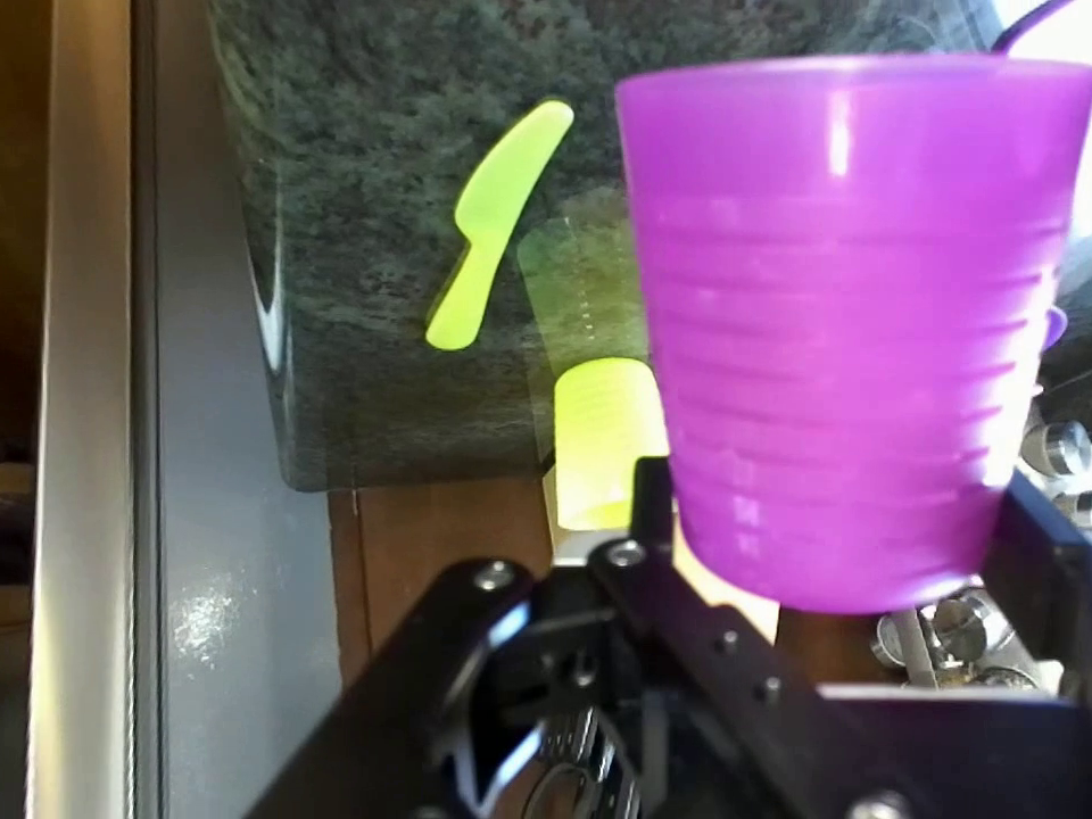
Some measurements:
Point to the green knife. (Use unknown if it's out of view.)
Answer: column 497, row 229
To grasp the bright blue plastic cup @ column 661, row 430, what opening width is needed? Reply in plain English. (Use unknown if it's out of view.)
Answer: unknown
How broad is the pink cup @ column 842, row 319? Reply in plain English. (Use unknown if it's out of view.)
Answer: It's about 6.1 centimeters across.
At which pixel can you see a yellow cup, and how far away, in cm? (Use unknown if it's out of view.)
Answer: column 605, row 444, 44.7 centimeters
